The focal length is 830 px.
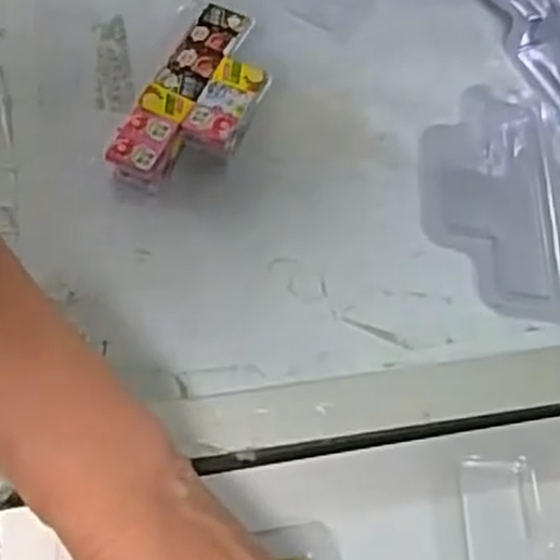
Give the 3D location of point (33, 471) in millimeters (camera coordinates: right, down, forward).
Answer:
(-84, 63, 290)

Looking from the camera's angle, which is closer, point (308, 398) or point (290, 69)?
point (308, 398)

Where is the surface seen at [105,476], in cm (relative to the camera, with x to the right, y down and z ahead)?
(-6.1, 6.6, 29.8)

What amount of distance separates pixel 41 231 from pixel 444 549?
226mm

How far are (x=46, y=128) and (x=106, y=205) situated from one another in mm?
58

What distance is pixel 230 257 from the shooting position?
41.4 cm

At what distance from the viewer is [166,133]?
403 mm

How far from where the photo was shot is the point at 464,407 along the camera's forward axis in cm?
39.6

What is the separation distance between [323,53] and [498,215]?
5.26 inches

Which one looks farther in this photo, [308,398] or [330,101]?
[330,101]

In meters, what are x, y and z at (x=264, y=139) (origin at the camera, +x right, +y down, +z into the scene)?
(-0.008, -0.076, 0.440)

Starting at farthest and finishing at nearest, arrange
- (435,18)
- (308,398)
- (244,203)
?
1. (435,18)
2. (244,203)
3. (308,398)

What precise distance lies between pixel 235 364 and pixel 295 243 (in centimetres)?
7.1

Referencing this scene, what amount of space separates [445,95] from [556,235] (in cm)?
9.5

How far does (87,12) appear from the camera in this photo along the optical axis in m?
0.469

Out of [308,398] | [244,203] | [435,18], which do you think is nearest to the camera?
[308,398]

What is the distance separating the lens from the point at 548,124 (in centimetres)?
47.2

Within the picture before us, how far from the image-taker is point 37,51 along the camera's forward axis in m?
0.453

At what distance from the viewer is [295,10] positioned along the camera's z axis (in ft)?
1.597

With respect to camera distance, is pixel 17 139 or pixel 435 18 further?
pixel 435 18

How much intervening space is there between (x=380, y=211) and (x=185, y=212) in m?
0.101

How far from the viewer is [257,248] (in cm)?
41.8

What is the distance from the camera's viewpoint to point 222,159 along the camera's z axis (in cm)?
43.2
